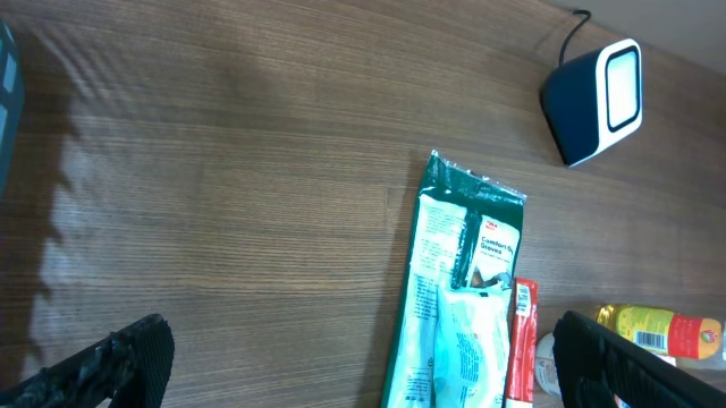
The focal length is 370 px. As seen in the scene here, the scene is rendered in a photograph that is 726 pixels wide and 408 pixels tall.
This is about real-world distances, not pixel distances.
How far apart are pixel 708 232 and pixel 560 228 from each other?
31.4 cm

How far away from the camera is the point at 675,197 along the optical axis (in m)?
0.535

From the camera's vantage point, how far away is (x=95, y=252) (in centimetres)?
25.7

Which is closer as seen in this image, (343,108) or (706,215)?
(343,108)

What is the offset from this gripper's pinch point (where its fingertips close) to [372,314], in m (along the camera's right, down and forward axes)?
(0.009, 0.064, 0.234)

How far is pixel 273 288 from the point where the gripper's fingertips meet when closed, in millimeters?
220

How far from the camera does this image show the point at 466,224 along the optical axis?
1.198 ft

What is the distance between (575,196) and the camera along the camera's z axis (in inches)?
17.84

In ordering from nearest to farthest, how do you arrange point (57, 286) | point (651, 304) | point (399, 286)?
point (57, 286)
point (399, 286)
point (651, 304)

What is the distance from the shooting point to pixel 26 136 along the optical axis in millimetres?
251

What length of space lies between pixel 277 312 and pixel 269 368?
0.044 metres

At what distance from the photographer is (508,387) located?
1.195 ft

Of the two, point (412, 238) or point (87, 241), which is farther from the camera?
point (412, 238)

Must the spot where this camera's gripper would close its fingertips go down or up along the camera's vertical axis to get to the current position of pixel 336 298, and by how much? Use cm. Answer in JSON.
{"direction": "down", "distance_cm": 4.7}

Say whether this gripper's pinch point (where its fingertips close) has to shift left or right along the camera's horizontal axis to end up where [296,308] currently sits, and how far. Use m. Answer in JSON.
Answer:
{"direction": "left", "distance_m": 0.055}

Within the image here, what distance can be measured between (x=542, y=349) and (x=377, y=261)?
21.7cm

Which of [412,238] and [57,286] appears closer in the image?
[57,286]

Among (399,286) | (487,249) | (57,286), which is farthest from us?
(487,249)

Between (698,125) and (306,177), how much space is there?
2.144 feet

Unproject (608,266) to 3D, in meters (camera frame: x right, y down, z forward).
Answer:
(0.307, 0.078, 0.459)

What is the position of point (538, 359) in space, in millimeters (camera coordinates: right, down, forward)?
(186, 166, 391)

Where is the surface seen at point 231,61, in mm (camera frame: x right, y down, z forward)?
(-113, -123, 313)

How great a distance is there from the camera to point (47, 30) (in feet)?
0.870

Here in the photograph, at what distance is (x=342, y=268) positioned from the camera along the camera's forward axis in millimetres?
325

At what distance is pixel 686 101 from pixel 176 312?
2.516 ft

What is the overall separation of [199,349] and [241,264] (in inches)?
2.70

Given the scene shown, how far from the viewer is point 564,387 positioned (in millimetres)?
86
